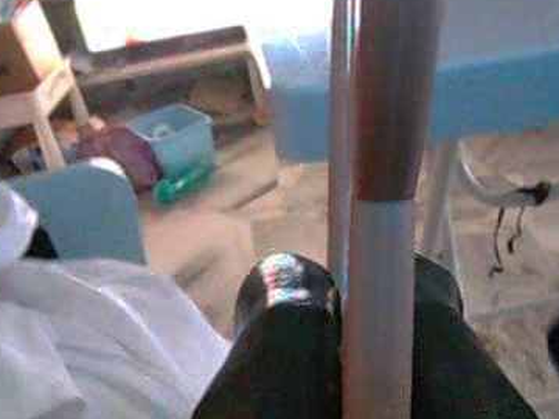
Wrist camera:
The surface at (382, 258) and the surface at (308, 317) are 1.6 centimeters apart.
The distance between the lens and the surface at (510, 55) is 33.0 centimeters.
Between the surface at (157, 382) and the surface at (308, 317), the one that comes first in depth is the surface at (308, 317).
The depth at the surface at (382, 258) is 5.9 centimeters.
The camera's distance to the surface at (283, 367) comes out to 6.4 centimeters.
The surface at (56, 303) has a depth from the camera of 36.6 centimeters.
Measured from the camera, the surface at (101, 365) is 33.8 centimeters away.
